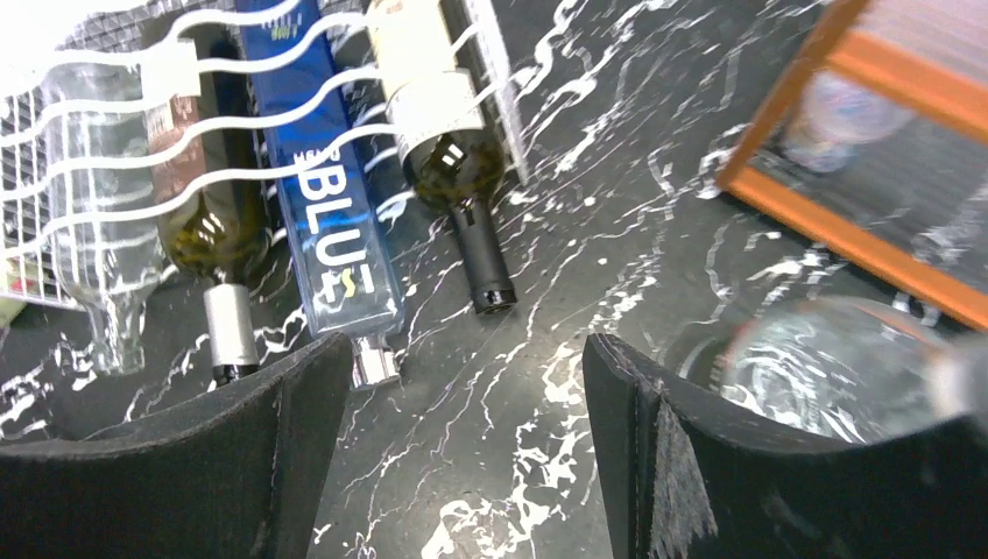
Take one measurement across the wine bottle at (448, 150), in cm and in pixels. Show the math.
True size ≈ 6.7 cm
Edge pixels: (403, 170), (490, 133)
Apparent size = sqrt((490 - 403)^2 + (170 - 133)^2) = 95 px
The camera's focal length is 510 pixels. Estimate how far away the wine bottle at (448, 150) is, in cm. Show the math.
Depth = focal length * true size / apparent size = 510 * 6.7 / 95 = 36.0 cm
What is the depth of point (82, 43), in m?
0.495
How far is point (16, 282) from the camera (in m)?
0.402
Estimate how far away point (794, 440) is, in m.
0.068
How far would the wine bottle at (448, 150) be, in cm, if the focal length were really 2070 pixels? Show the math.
Depth = focal length * true size / apparent size = 2070 * 6.7 / 95 = 146.0 cm
